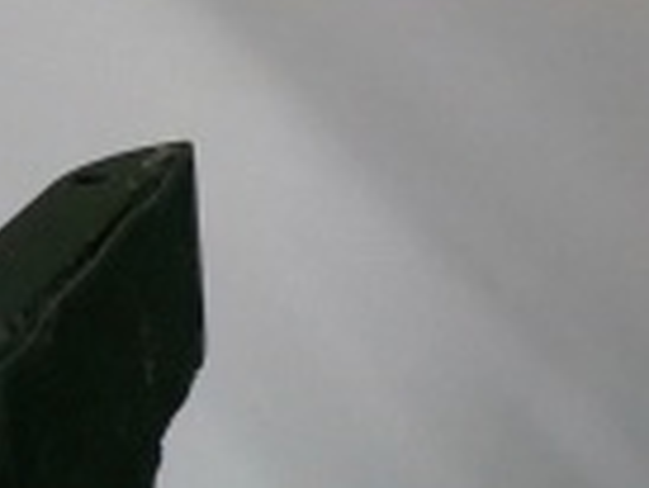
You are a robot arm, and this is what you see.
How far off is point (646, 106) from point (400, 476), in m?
about 0.085m
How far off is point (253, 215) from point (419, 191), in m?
about 0.032m
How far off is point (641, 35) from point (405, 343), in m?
about 0.082m
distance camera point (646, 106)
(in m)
about 0.195m
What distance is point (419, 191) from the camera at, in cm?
about 19.7cm
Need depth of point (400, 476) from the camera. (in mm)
about 171mm
